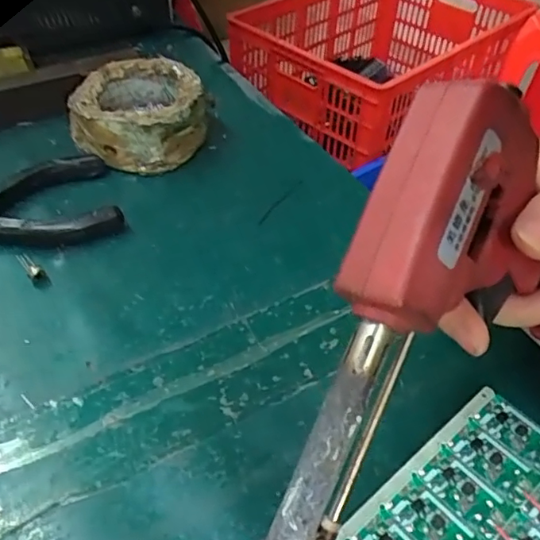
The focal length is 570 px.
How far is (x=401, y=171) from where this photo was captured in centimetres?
17.9

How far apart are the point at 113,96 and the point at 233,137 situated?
3.46 inches

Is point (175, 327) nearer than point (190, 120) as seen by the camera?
Yes

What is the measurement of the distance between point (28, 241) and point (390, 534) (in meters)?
0.234

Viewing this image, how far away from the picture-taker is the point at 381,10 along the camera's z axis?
69.31 inches

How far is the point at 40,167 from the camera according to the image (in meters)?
0.340

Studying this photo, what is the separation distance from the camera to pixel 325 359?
27.6 centimetres

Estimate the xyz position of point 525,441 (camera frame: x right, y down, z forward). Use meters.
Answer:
(0.107, 0.072, 0.237)

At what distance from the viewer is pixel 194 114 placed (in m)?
0.363

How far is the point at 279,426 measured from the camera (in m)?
0.250

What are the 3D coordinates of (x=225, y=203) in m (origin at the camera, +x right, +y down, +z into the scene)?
(-0.027, -0.041, 0.351)

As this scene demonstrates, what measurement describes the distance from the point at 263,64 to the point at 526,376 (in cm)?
117.9

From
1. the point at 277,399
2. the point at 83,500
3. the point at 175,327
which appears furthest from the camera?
the point at 175,327

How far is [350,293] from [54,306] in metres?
0.178

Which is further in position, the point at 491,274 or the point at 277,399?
the point at 277,399

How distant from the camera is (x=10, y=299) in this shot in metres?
0.291

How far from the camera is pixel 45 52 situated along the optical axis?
0.436 metres

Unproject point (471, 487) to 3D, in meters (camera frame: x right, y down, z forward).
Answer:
(0.079, 0.086, 0.223)

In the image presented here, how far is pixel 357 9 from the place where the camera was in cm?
168.4

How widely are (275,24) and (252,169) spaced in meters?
1.191

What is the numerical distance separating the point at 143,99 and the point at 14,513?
0.285 meters

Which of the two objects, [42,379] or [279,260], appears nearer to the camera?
[42,379]

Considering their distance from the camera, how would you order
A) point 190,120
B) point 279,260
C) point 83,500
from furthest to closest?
point 190,120, point 279,260, point 83,500
